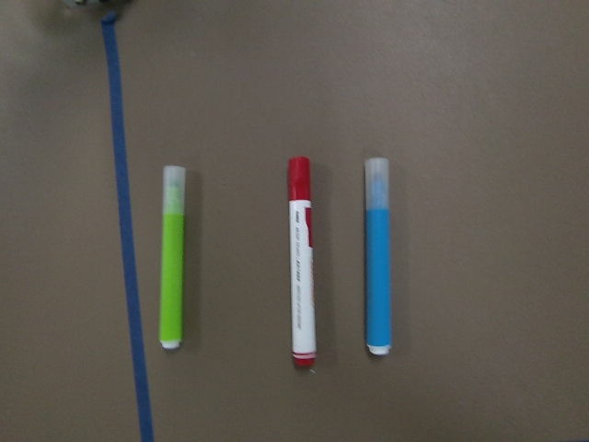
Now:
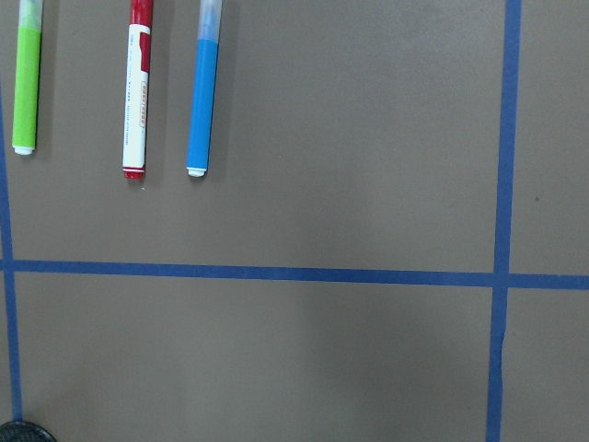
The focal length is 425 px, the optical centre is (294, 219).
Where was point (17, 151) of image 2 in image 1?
[164, 345]
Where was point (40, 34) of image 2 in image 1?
[184, 216]
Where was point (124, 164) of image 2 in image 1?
[295, 349]
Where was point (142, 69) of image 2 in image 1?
[309, 245]
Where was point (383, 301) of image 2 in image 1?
out of view
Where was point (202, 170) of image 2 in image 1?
[387, 348]
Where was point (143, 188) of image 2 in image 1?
[312, 371]
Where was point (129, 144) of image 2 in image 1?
[301, 327]
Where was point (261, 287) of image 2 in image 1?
out of view
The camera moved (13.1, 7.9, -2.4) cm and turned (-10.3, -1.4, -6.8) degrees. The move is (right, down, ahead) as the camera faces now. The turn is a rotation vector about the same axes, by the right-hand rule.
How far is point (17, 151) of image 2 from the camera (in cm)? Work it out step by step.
In image 1: (164, 345)
Lens distortion: small
Without the rotation = (164, 345) rotated by (10.3, 1.4, 6.8) degrees = (170, 250)
Parallax in x = 170 - 17 = 153 px
Pixels from centre = 170 - 294 = -124 px
Depth = (focal length * move right - pixels from centre * move ahead) / parallax = (425 * 13.1 - (-124) * (-2.4)) / 153 = (5567.5 - 297.6) / 153 = 5269.9 / 153 = 34.4 cm
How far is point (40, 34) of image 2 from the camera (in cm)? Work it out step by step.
In image 1: (184, 216)
Lens distortion: small
Without the rotation = (184, 216) rotated by (10.3, 1.4, 6.8) degrees = (199, 126)
Parallax in x = 199 - 40 = 159 px
Pixels from centre = 199 - 294 = -95 px
Depth = (focal length * move right - pixels from centre * move ahead) / parallax = (425 * 13.1 - (-95) * (-2.4)) / 159 = (5567.5 - 228) / 159 = 5339.5 / 159 = 33.6 cm
